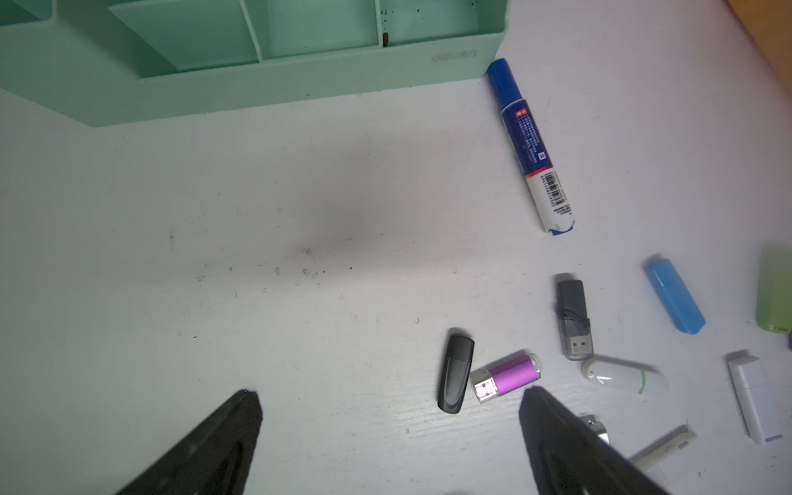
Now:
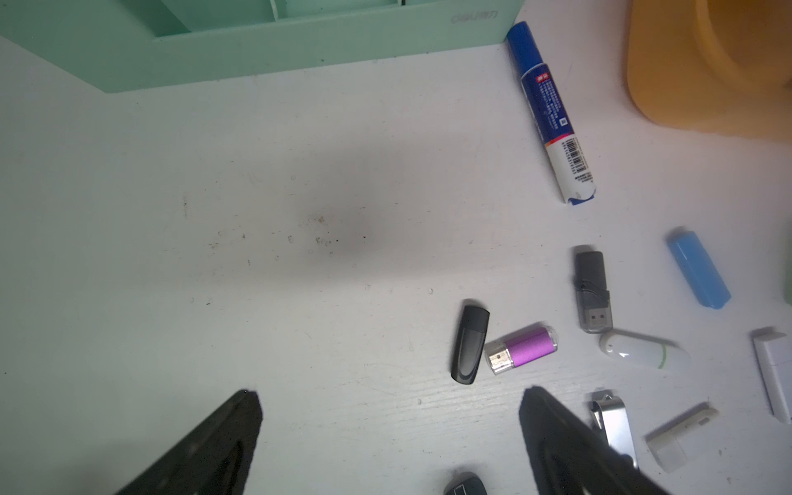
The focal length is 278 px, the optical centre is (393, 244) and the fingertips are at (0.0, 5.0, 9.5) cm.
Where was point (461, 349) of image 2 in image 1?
[447, 378]
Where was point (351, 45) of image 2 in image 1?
[335, 82]
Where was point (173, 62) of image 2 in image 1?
[159, 100]
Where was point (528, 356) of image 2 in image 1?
[513, 383]
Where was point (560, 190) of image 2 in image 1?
[541, 220]
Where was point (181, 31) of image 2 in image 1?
[166, 73]
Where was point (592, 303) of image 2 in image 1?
[573, 331]
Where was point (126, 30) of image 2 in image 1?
[111, 75]
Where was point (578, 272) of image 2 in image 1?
[560, 300]
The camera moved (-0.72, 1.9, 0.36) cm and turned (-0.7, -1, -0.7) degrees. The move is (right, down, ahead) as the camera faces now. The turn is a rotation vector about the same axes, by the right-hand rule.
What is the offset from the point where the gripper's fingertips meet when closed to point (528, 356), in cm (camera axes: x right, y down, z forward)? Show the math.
Same point in image 1: (513, 383)
Lens distortion: small
With the camera's turn undone = (513, 383) rotated by (0.7, 1, 0.7) degrees = (516, 381)
Disparity in y = 381 − 356 = 25 px
Pixels from centre = 381 − 244 = 137 px
Depth = (focal length × move down − pixels from centre × move ahead) ÷ disparity = (278 × 1.9 − 137 × 0.36) ÷ 25 = (528.2 − 49.32) ÷ 25 = 478.88 ÷ 25 = 19.2 cm
Right of the camera ≈ 9.4 cm
Down from the camera ≈ 7.2 cm
From the fingertips = (right, down, depth) − fingertips = (9.4, 7.2, 19.2) − (0.0, 5.0, 9.5) = (9.4, 2.2, 9.7) cm
If I closed now, would that point be between the fingertips? no
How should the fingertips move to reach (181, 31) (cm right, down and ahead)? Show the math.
Same point in image 1: (166, 73)
Lens distortion: small, but non-square pixels can throw off triangulation
Estimated depth ≈ 19.7 cm
Right of the camera ≈ -15.0 cm
Down from the camera ≈ -14.2 cm
From the fingertips = (right, down, depth) − fingertips = (-15.0, -14.2, 19.7) − (0.0, 5.0, 9.5) = (-15.0, -19.2, 10.2) cm
If I closed now, would that point be between the fingertips? no
